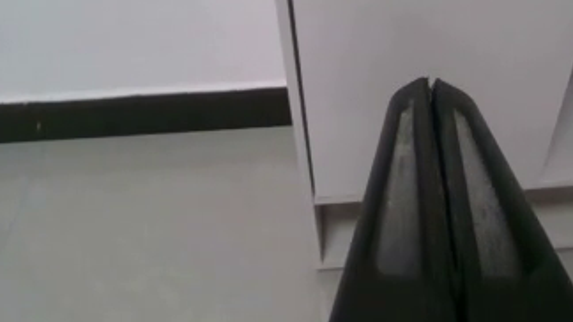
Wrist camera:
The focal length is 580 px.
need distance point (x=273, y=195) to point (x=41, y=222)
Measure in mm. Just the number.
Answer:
247
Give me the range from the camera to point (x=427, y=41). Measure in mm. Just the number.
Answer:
384
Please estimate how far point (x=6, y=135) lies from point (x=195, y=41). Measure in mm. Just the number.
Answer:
257
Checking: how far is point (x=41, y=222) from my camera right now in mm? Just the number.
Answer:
670
